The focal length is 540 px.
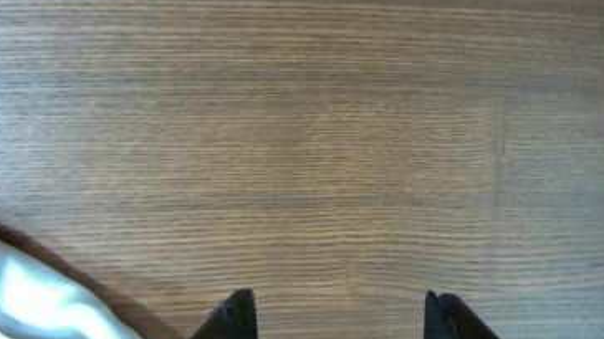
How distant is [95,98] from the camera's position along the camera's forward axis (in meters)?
0.259

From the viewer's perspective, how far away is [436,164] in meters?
0.266

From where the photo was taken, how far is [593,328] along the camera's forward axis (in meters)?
0.279

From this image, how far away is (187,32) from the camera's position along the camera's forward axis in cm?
25.5

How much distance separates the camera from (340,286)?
274 millimetres

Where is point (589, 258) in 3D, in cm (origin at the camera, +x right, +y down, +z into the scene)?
(15.2, 4.7, 27.4)

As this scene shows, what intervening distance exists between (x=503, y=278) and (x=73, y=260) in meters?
0.212

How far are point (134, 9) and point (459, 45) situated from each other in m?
0.157

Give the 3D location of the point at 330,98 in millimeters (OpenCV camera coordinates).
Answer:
(14, -35, 261)

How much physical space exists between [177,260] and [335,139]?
95 mm

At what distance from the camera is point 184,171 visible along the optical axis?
26.4 cm

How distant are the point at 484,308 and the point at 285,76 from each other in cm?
15.6

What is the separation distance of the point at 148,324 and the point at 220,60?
0.132 m

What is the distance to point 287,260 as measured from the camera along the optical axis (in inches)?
10.69

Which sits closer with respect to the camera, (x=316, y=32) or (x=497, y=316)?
(x=316, y=32)

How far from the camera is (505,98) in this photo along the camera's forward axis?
26.2cm

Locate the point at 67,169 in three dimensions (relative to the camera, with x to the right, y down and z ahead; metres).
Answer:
(-0.109, -0.001, 0.263)

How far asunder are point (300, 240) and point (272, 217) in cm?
1.8

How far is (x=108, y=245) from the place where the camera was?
0.882 ft

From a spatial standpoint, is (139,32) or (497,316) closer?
(139,32)
